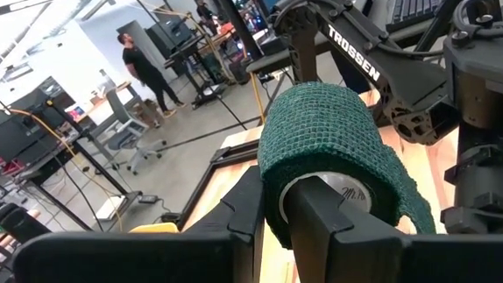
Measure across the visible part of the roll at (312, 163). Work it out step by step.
Physical size ≈ 4.8 cm
Endpoints: (259, 169), (397, 155)
Apparent size = √((397 − 259)² + (169 − 155)²) = 139 px
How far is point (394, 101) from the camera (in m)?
0.297
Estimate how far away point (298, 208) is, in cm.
8.5
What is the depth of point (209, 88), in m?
4.255
